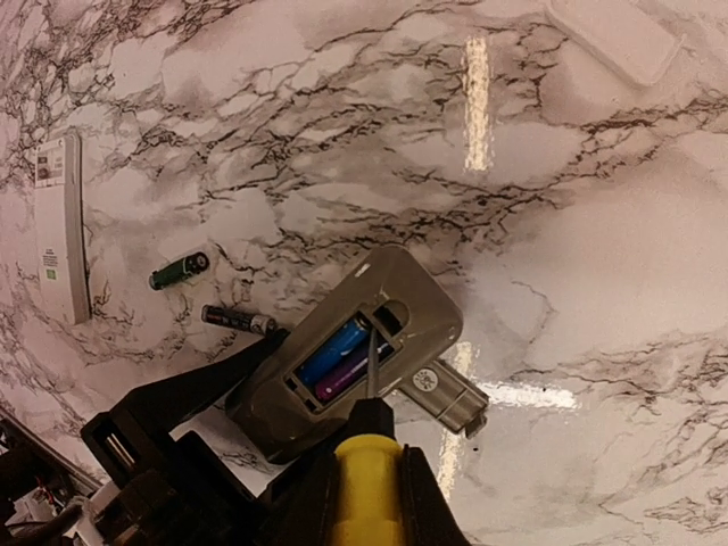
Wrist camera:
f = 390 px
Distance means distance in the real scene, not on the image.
Question: How much is the distance from point 584,220 to point 151,138? No need to be exact. Answer in a sentence.
Answer: A string stretched from point 584,220 to point 151,138 would measure 9 inches.

Question: Depth estimate for point 548,443, please. No need to be exact. Answer in a sentence.
Answer: From the viewpoint of this photo, point 548,443 is 6 inches away.

Question: depth of point 387,463
No need to be exact. Tell me briefly.
Answer: Point 387,463 has a depth from the camera of 3 inches.

Question: I need to know which of point 134,340 and point 151,138 is farther from the camera. Answer in a sentence.
Answer: Depth comparison of point 134,340 and point 151,138: the farther is point 134,340.

Question: dist point 134,340 to point 548,443? No need to be exact. Tell me briefly.
Answer: The distance separating point 134,340 and point 548,443 is roughly 10 inches.

Question: Roughly how far is point 387,463 from point 562,243 in the actual scene? No need to be exact. Tell me briefly.
Answer: Point 387,463 and point 562,243 are 4 inches apart.

Question: Depth reading at point 584,220? No need to be exact. Tell me briefly.
Answer: The depth of point 584,220 is 5 inches.

